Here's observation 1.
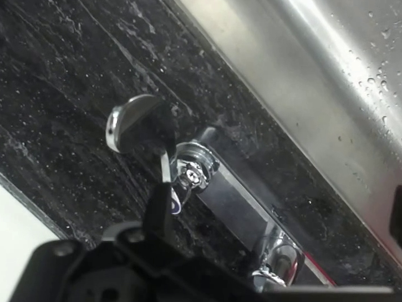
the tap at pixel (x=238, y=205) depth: 31.8 cm
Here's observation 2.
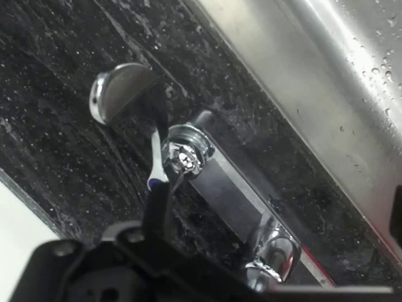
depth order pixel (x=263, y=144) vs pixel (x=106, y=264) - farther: Pixel (x=263, y=144)
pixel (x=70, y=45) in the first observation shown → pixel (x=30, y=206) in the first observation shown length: 12.8 cm
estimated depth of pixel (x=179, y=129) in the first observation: 32.2 cm
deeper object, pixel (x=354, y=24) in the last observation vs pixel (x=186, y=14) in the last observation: Pixel (x=354, y=24) in the last observation
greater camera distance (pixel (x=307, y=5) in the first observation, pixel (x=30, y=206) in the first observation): Pixel (x=307, y=5) in the first observation
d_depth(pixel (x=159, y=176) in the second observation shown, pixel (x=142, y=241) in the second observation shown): 14.2 cm
